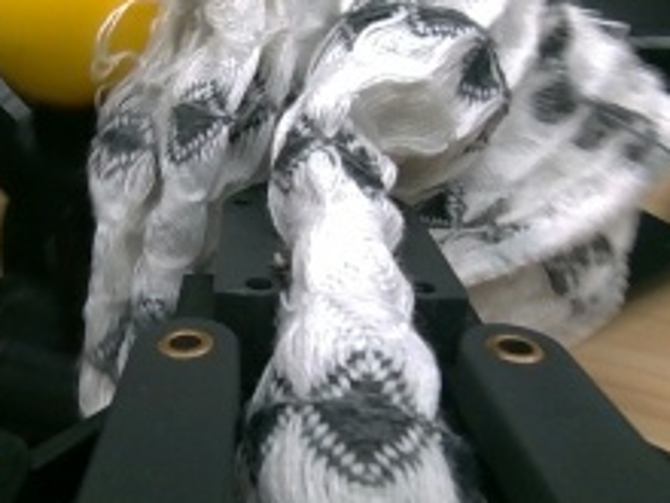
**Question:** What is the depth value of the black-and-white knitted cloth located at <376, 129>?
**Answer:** 10.7 centimetres.

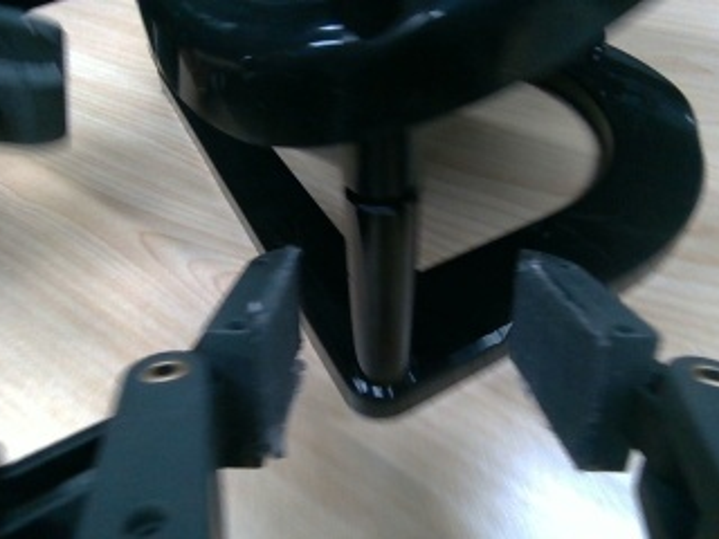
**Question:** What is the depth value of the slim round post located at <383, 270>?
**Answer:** 8.8 centimetres.

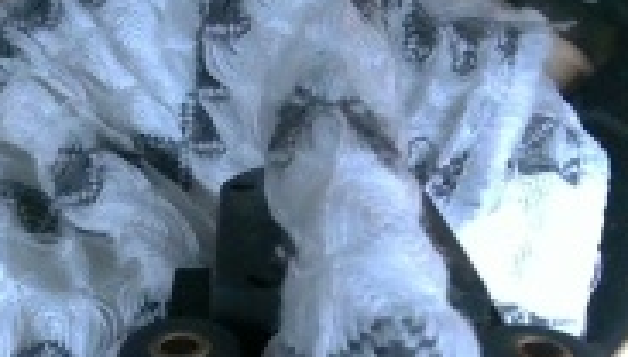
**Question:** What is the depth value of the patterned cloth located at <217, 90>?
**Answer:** 10.5 centimetres.

